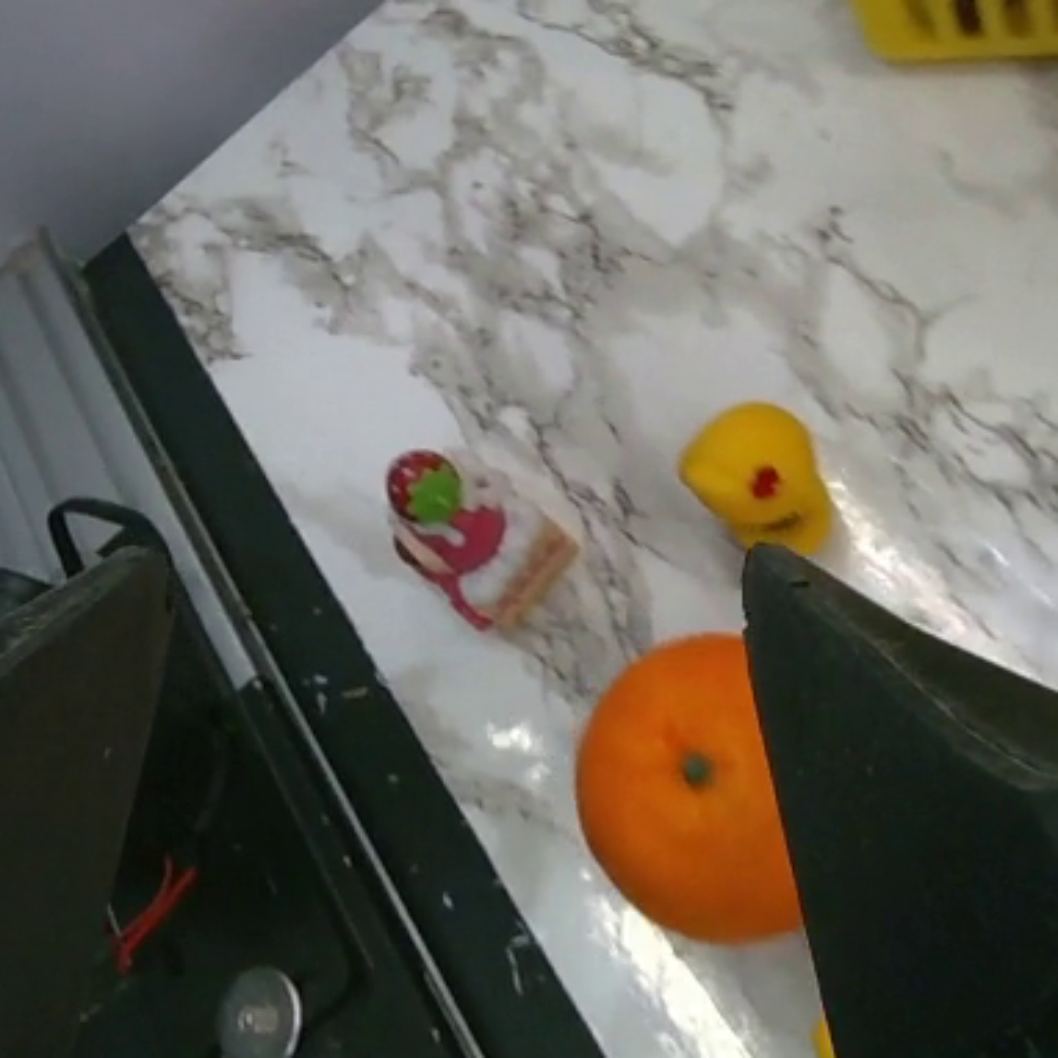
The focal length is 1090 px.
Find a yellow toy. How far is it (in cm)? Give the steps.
Position in the image: (749, 466)
Opposite edges: (728, 521), (811, 439)
Span in the image = √((811 - 728)² + (521 - 439)²) = 117 px
Physical span ≈ 3.2 cm
Distance from the camera = focal length × physical span / span in the image = 1090 × 3.2 / 117 = 29.8 cm
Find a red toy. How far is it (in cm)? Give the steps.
Position in the image: (472, 535)
Opposite edges: (424, 576), (508, 485)
Span in the image = √((508 - 424)² + (576 - 485)²) = 124 px
Physical span ≈ 3.9 cm
Distance from the camera = focal length × physical span / span in the image = 1090 × 3.9 / 124 = 34.3 cm
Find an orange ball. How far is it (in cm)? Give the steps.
Position in the image: (674, 790)
Opposite edges: (645, 654), (706, 939)
Span in the image = √((706 - 645)² + (939 - 654)²) = 291 px
Physical span ≈ 6.7 cm
Distance from the camera = focal length × physical span / span in the image = 1090 × 6.7 / 291 = 25.1 cm
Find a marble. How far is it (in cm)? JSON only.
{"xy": [607, 189], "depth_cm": 41.4}
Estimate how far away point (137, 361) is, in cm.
48.6
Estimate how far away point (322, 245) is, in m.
0.464
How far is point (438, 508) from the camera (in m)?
0.312
